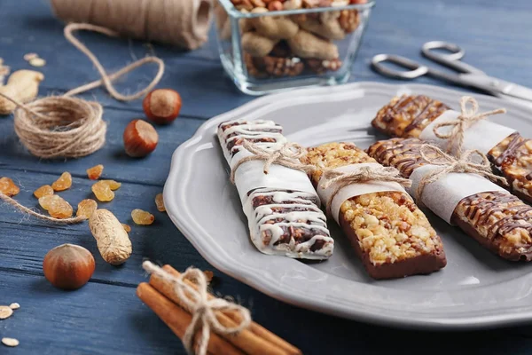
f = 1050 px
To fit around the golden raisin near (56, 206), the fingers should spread 0.4 inches.
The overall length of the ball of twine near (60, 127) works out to 1.7 inches.
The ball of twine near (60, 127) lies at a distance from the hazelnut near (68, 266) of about 4.6 inches.
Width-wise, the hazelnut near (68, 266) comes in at 0.8 inches.
